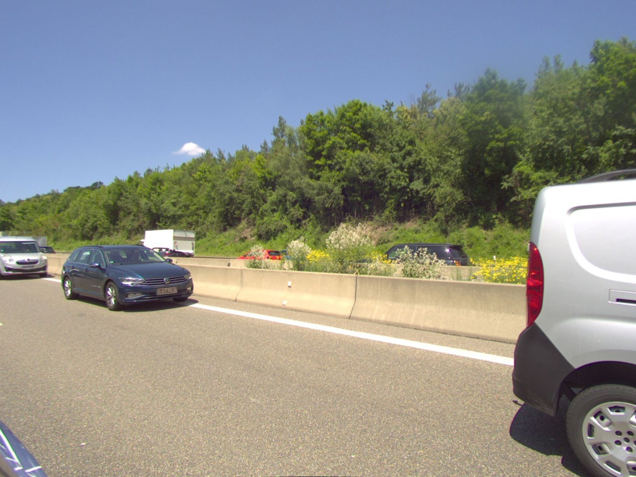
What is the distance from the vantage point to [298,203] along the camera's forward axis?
1888 inches

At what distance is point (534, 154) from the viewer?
32.2 metres

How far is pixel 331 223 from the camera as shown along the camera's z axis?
46.8m

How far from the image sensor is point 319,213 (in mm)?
47681

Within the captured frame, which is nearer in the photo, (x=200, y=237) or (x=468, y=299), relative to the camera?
(x=468, y=299)

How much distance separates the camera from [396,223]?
4041 centimetres

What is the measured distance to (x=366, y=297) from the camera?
7.43 m

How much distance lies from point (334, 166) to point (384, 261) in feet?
130

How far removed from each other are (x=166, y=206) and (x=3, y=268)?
170 feet

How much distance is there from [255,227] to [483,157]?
31.4m

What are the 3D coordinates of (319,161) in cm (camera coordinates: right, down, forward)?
(25, -918, 4893)

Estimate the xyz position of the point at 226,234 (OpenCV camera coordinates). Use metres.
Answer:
(-13.54, -0.53, 58.62)

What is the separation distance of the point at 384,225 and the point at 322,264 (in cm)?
3297

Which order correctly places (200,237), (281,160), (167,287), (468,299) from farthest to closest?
(281,160)
(200,237)
(167,287)
(468,299)

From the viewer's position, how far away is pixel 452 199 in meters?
37.3

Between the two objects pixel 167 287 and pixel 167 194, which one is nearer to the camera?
pixel 167 287

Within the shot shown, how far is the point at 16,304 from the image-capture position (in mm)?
9906

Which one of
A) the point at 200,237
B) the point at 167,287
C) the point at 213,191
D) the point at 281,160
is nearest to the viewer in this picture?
the point at 167,287

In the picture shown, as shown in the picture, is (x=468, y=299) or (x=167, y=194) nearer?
(x=468, y=299)

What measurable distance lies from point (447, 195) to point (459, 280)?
32.0 m

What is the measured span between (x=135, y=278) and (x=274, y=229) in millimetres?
41299

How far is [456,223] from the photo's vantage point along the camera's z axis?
36.5 m

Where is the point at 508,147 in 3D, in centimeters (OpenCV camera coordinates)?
(1592, -739, 3312)
